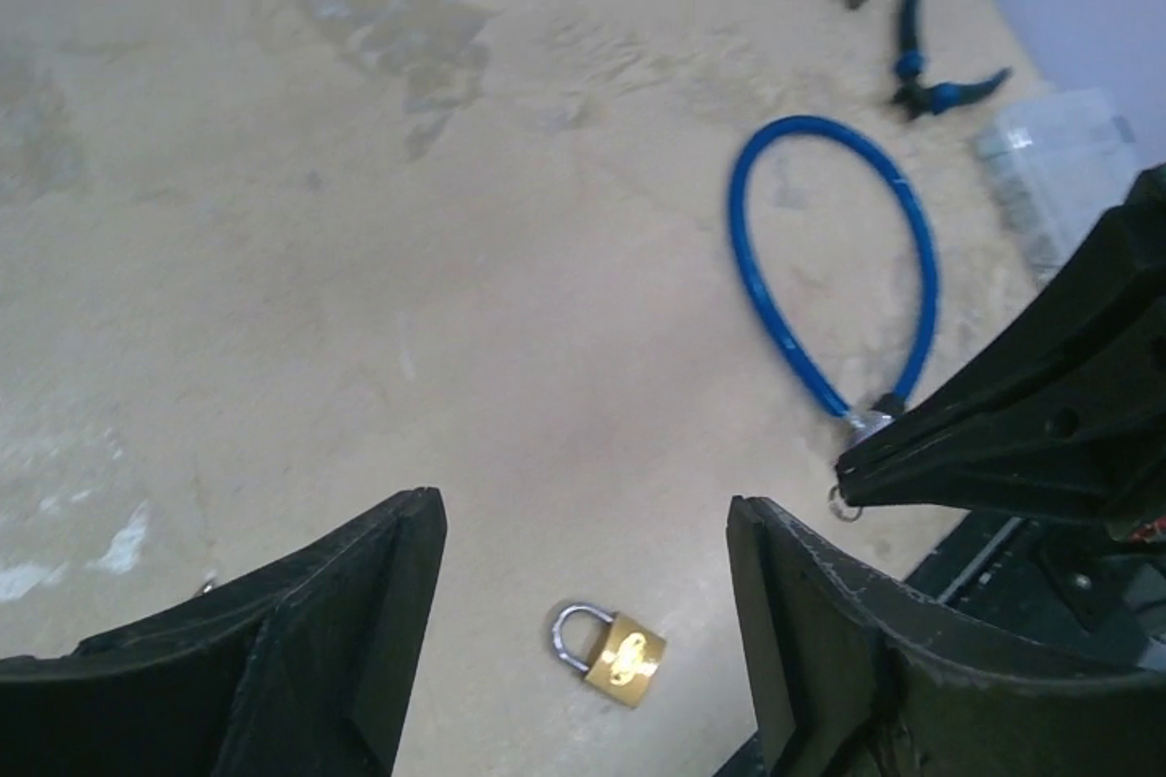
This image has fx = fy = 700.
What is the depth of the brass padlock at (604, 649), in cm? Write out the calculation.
Actual size ≈ 5.5 cm
Opposite edges: (554, 625), (653, 674)
Size in the image = √((653 - 554)² + (674 - 625)²) = 110 px
Distance from the camera = focal length × actual size / size in the image = 700 × 5.5 / 110 = 35.0 cm
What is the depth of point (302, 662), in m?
0.082
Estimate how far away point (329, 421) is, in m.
0.329
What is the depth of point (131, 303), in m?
0.310
